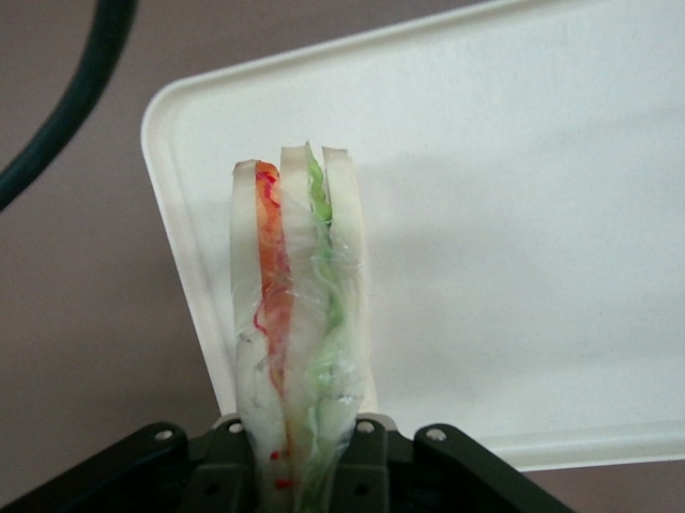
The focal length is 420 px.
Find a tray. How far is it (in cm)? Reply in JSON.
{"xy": [514, 214], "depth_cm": 23.0}
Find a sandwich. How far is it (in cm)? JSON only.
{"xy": [301, 310], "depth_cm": 11.7}
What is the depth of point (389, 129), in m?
0.226
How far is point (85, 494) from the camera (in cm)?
9.0
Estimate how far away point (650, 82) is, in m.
0.206
